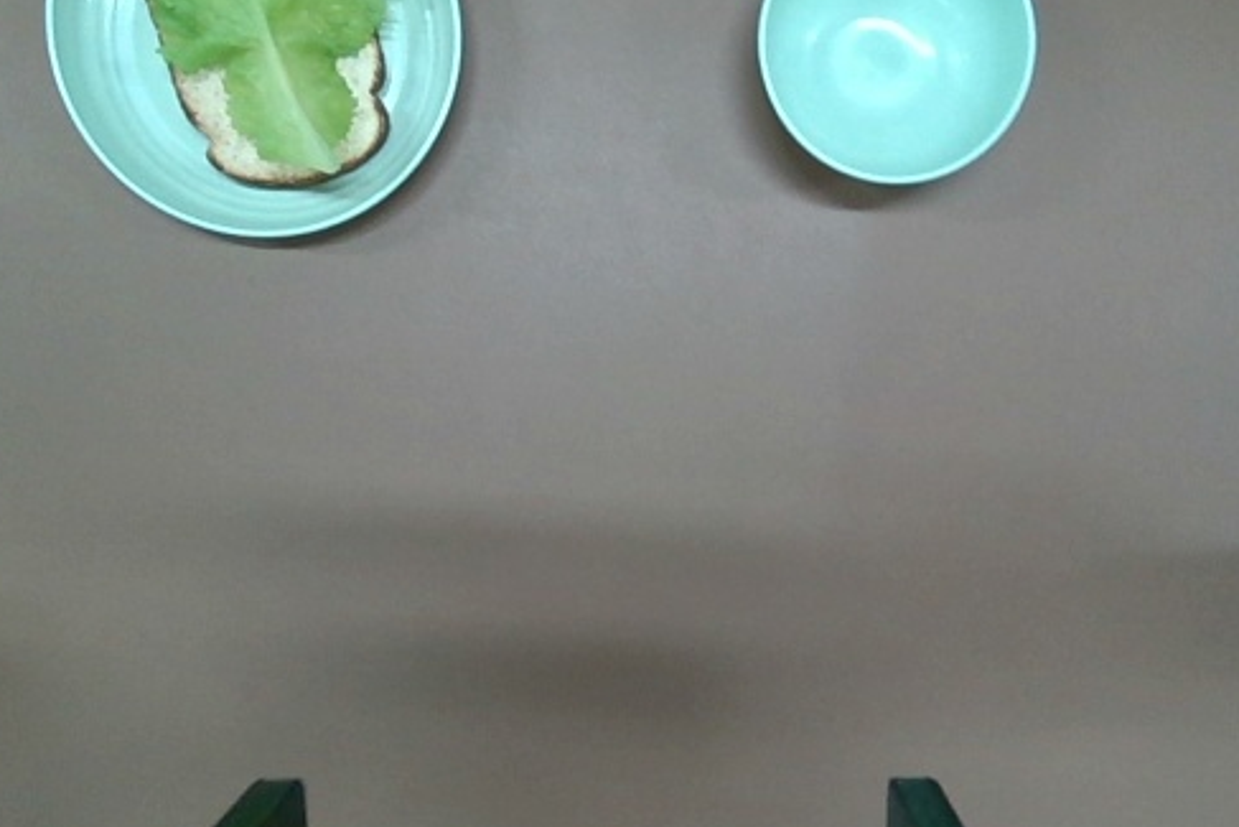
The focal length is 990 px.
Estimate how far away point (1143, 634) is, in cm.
57.1
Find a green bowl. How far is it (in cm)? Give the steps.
Position in the image: (899, 29)
Opposite edges: (759, 41), (1036, 41)
Span in pixels = 1036 − 759 = 277 px
Actual span ≈ 13.6 cm
Depth = focal length × actual span ÷ span in pixels = 990 × 13.6 ÷ 277 = 48.6 cm
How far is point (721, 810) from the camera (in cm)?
56.7
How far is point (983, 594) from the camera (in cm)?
56.2
